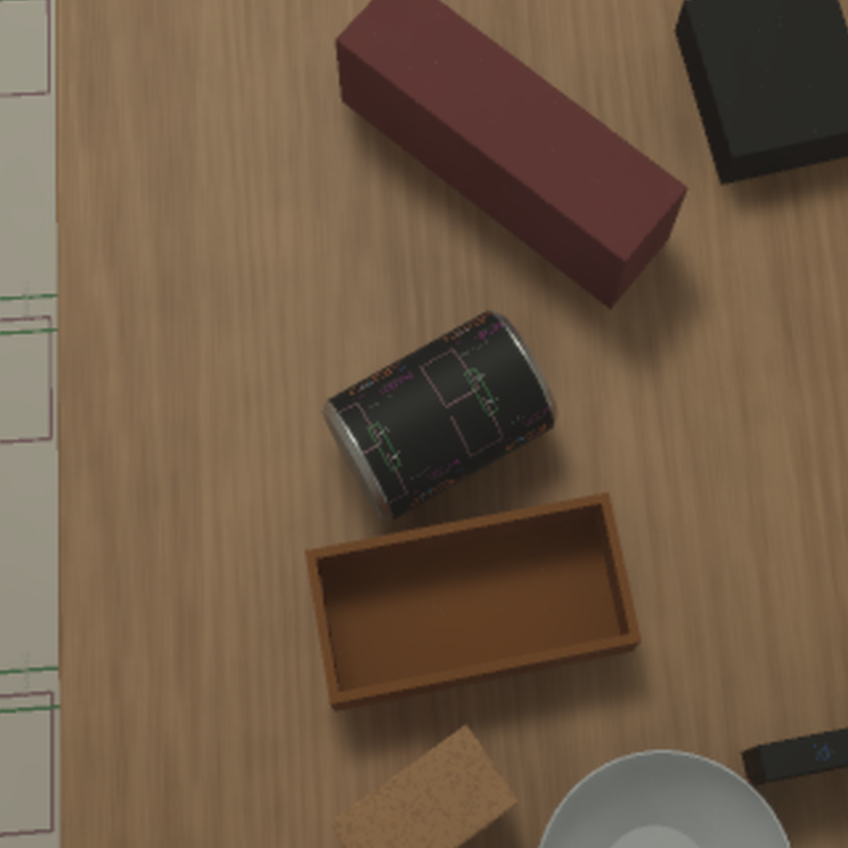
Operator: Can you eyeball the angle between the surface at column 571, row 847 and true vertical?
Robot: 41 deg
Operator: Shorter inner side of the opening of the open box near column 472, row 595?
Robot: 70 mm
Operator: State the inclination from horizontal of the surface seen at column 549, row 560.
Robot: 0 deg
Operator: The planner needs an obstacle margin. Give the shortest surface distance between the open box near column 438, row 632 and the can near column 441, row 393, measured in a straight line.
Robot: 9 mm
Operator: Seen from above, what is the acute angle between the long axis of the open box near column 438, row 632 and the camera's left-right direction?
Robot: 11 deg
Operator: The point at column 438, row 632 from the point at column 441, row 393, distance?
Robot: 135 mm
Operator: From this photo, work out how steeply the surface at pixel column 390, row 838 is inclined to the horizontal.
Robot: 0 deg
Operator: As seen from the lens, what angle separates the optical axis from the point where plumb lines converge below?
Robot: 13 deg
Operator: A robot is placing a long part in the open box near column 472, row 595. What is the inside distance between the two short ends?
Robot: 154 mm
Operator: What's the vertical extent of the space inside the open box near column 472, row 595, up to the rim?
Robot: 41 mm
